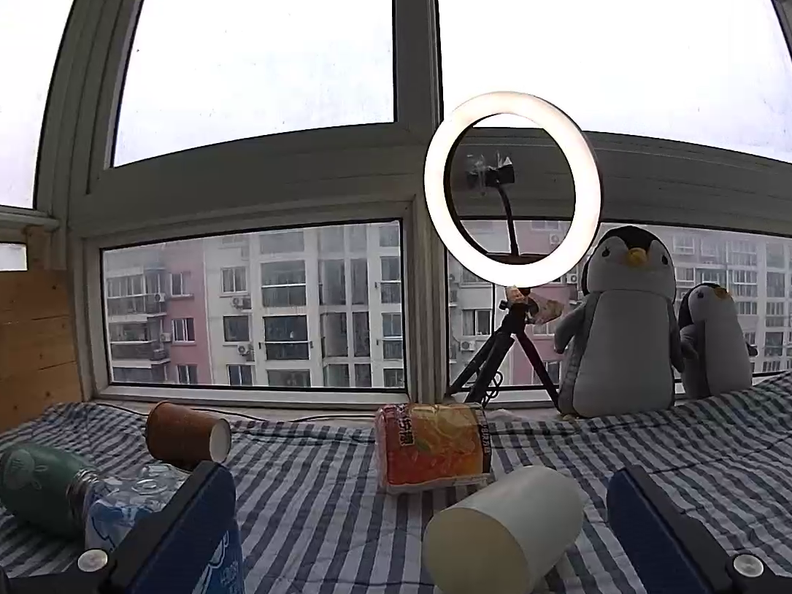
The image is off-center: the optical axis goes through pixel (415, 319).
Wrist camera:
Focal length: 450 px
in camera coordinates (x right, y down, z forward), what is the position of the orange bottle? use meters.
(0.015, 0.096, 0.380)
